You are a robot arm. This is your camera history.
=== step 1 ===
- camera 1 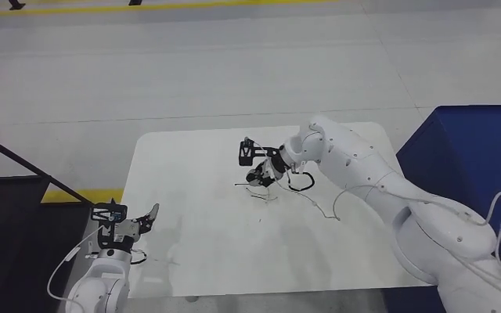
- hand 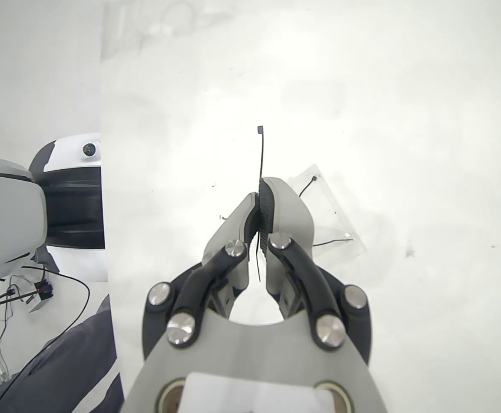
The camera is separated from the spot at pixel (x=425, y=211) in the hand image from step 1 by 18.9 centimeters.
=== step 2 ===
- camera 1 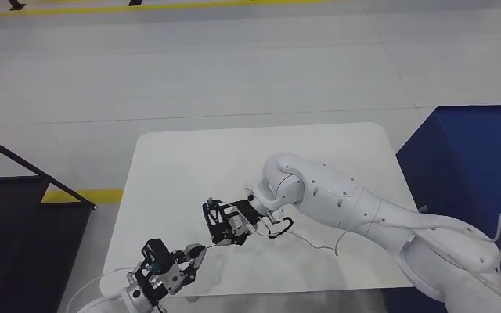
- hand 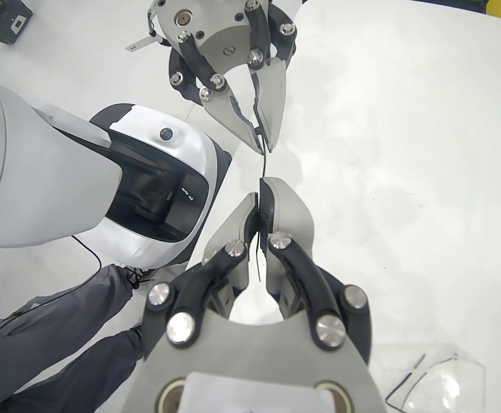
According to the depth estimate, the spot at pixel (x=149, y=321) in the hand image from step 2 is 6.6 centimeters from the camera.
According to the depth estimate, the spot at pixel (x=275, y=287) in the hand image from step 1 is 9.4 centimeters from the camera.
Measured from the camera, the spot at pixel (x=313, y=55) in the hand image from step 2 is 26.5 centimeters away.
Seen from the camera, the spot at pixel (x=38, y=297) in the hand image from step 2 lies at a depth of 60.1 centimeters.
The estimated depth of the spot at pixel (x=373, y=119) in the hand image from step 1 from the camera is 19.6 centimeters.
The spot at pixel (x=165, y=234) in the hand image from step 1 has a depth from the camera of 27.6 centimeters.
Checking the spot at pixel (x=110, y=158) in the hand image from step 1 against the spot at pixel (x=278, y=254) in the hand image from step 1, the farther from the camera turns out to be the spot at pixel (x=110, y=158) in the hand image from step 1.
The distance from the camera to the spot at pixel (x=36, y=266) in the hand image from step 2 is 137.5 centimeters.
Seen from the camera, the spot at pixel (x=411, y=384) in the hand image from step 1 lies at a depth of 20.3 centimeters.
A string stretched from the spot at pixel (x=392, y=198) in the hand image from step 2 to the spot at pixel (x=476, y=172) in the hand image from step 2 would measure 9.0 centimeters.
